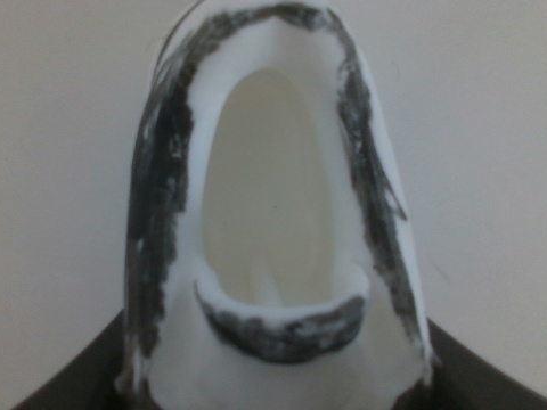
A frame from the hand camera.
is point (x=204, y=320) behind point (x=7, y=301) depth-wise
Nope.
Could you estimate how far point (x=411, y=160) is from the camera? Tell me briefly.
Point (x=411, y=160) lies at roughly 5.7 inches from the camera.
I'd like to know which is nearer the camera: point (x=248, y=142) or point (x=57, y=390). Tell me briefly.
From the camera's viewpoint, the closer of point (x=248, y=142) and point (x=57, y=390) is point (x=57, y=390).
